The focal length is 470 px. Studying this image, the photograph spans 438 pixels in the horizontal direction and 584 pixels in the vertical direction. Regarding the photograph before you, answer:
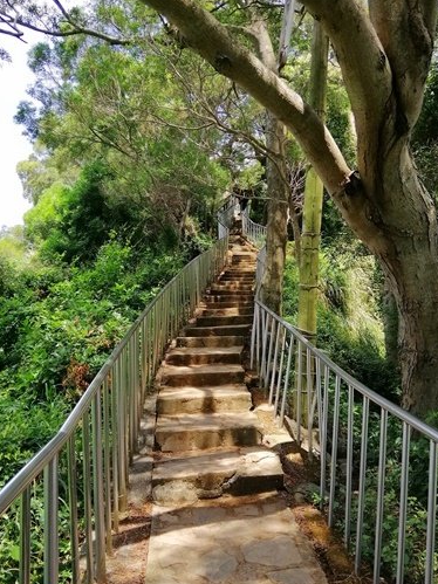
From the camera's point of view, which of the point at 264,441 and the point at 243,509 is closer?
the point at 243,509

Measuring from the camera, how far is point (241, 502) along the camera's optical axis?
11.8ft

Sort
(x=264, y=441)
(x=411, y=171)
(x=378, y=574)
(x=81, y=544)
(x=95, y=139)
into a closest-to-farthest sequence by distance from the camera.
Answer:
(x=378, y=574), (x=81, y=544), (x=411, y=171), (x=264, y=441), (x=95, y=139)

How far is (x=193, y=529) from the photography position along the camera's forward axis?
323 cm

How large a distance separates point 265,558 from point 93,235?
12.5 m

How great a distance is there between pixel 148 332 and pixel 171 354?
1.44 m

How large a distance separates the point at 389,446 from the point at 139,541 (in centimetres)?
242

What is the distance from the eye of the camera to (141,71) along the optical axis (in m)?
8.11

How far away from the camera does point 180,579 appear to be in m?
2.70

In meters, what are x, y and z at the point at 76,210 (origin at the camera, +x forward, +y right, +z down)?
(14.74, -4.46, -2.57)

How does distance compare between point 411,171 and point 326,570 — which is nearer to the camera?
point 326,570

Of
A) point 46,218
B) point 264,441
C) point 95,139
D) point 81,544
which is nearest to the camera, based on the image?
point 81,544

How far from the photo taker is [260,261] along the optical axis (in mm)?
10392

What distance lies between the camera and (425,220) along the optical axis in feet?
12.4

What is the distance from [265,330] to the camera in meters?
5.69

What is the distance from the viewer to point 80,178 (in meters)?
15.5

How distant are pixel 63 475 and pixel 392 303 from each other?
7320mm

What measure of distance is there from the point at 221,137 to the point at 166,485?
26.9ft

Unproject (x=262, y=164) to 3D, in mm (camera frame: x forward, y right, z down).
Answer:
(16409, 1497, -4371)

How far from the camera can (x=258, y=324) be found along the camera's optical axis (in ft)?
20.6

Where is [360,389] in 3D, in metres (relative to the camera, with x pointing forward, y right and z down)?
(2.73, 0.81, 0.56)

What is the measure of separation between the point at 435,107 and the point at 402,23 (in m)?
8.71

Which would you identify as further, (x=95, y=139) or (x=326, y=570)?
(x=95, y=139)
